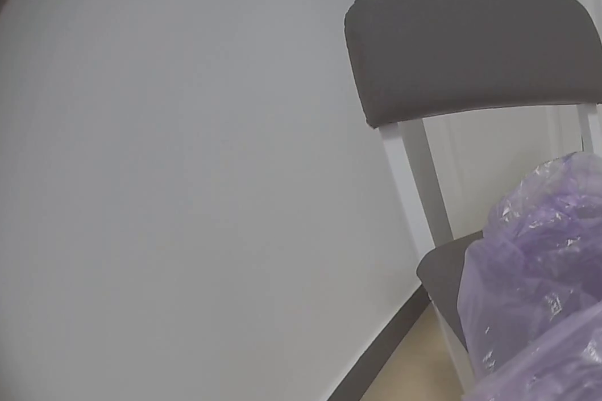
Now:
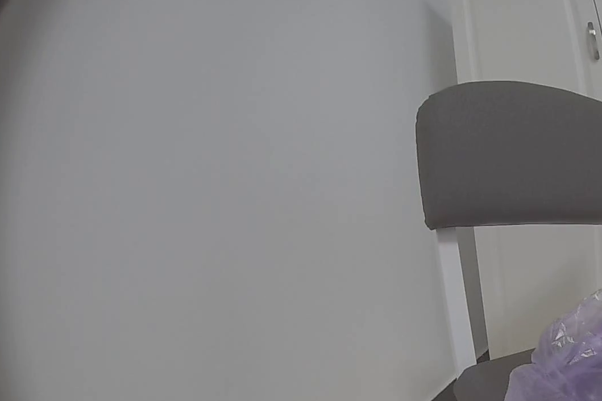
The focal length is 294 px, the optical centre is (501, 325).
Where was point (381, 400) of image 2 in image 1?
[359, 306]
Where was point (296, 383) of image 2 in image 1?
[276, 304]
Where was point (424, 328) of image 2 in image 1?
[389, 231]
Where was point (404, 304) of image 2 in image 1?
[365, 210]
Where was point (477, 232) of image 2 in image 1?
[427, 126]
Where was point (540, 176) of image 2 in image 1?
[477, 62]
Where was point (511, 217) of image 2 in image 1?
[452, 105]
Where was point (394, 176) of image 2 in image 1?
[334, 83]
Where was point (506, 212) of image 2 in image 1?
[446, 101]
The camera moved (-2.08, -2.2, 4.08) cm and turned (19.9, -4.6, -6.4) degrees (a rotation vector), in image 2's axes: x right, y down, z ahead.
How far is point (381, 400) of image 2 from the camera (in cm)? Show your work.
In image 1: (359, 306)
Lens distortion: too large to triangulate
Estimated depth: about 75.0 cm
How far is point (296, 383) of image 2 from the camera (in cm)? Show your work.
In image 1: (276, 304)
Lens distortion: too large to triangulate
Estimated depth: about 52.7 cm
